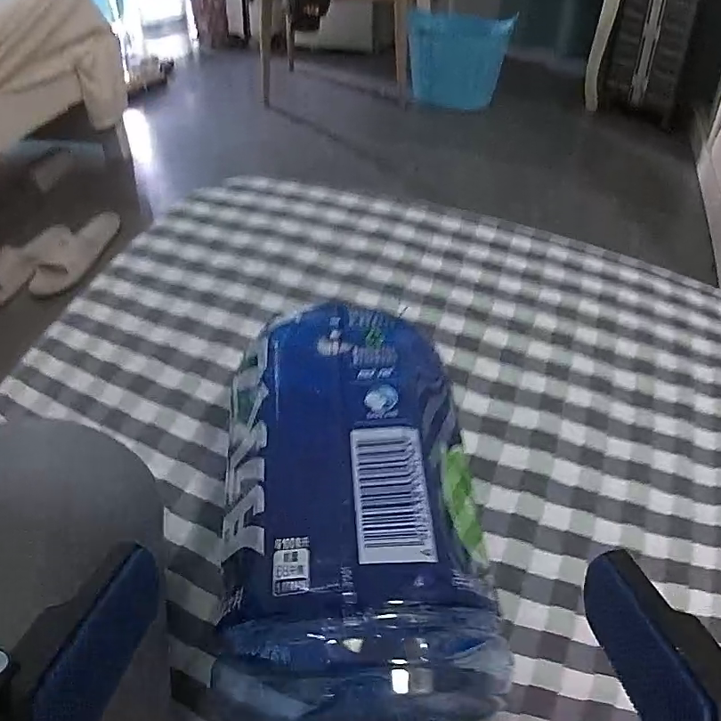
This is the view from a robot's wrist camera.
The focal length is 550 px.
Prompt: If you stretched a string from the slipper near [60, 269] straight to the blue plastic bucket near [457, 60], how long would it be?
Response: 129.4 cm

